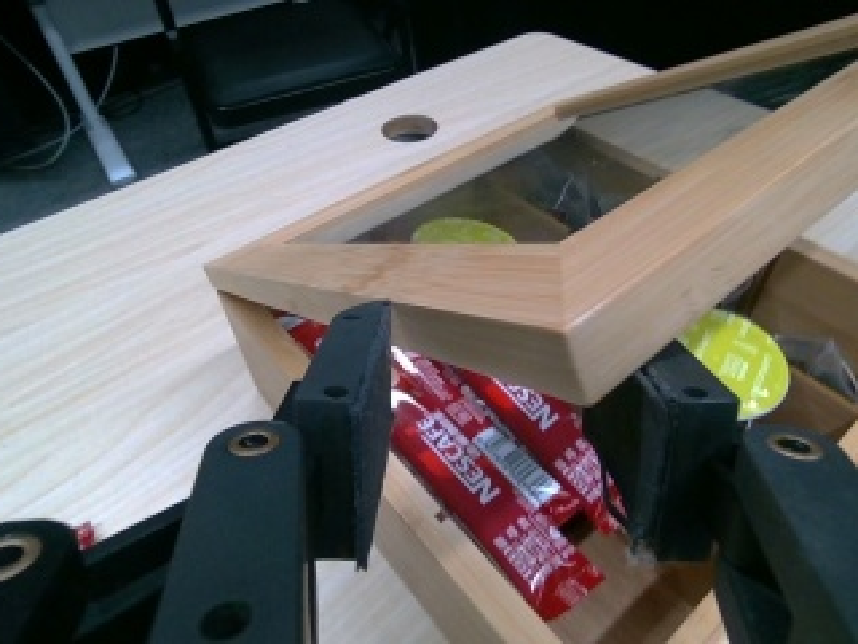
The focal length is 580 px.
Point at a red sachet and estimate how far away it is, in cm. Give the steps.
Location: (548, 570)
Endpoints: (462, 522), (505, 478)
Size in the image = √((505 - 462)² + (522 - 478)²) = 62 px
Physical size ≈ 2.1 cm
Depth = focal length × physical size / size in the image = 580 × 2.1 / 62 = 19.6 cm
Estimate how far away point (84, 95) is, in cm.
173.2
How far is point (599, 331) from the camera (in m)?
0.077
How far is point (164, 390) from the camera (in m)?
0.319
